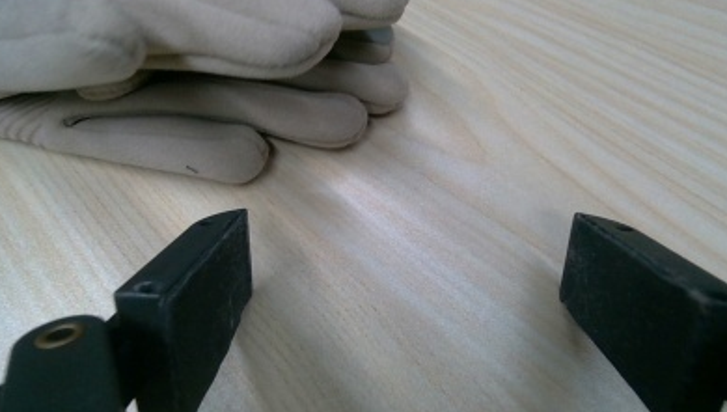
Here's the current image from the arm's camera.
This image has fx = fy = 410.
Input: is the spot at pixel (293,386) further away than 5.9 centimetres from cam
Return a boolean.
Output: true
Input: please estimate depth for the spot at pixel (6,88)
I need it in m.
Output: 0.103 metres
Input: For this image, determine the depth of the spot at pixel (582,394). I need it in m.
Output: 0.093 metres
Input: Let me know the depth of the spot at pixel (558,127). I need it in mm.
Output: 130 millimetres
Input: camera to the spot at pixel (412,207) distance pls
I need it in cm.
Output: 11.6 centimetres
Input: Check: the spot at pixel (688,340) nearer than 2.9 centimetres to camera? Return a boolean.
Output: false
